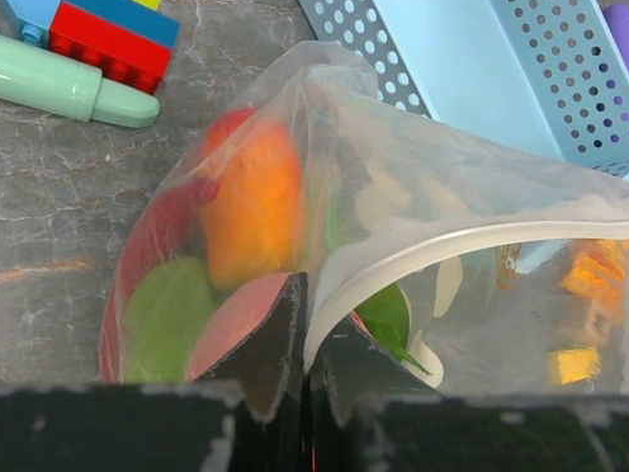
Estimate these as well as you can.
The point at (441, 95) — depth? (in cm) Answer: Depth: 44.9 cm.
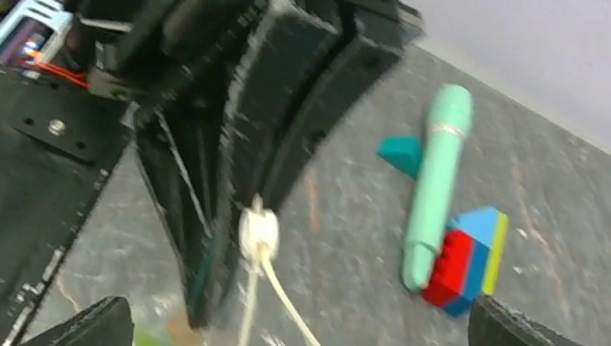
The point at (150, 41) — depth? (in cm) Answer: Depth: 21.0 cm.
